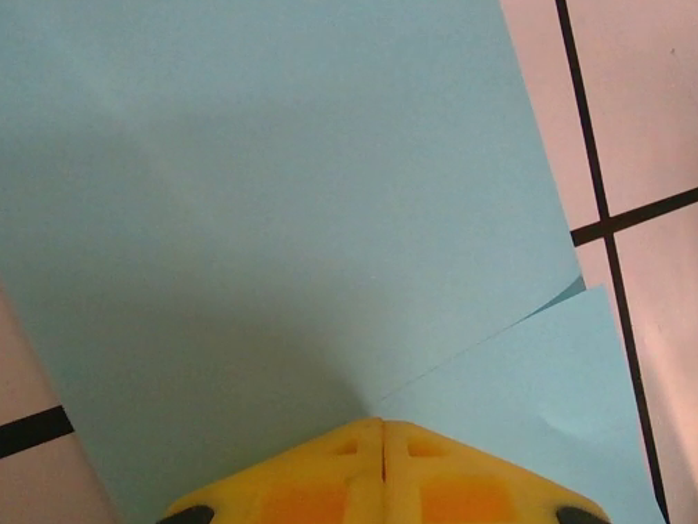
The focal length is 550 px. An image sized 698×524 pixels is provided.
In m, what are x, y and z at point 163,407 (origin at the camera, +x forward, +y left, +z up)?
(0.080, 0.027, -0.021)

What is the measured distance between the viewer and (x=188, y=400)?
0.082 meters

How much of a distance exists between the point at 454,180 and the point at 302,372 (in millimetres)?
48

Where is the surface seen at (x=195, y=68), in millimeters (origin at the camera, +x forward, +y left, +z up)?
(84, 23, 30)

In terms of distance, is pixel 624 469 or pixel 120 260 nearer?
pixel 120 260

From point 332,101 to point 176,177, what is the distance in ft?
0.100

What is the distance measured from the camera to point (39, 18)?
0.242 feet

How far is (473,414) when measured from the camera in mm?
108

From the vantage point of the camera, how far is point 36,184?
0.240 feet

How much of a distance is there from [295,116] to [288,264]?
0.025 m

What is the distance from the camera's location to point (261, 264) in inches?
3.46

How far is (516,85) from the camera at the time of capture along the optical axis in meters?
0.117

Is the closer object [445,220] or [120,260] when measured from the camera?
[120,260]

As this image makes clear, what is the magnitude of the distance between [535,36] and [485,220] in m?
0.046

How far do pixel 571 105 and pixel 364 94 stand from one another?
0.188 feet

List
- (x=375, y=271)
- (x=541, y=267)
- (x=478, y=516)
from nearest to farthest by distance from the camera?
1. (x=478, y=516)
2. (x=375, y=271)
3. (x=541, y=267)

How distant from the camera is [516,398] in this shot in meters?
0.113

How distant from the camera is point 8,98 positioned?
0.072m

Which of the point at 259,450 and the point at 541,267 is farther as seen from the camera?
the point at 541,267

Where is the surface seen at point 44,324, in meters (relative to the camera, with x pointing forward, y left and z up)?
(0.073, 0.040, -0.008)

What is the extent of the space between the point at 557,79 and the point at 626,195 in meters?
0.035

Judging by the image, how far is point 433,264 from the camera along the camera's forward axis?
0.342ft

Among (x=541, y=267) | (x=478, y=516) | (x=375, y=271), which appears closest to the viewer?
(x=478, y=516)
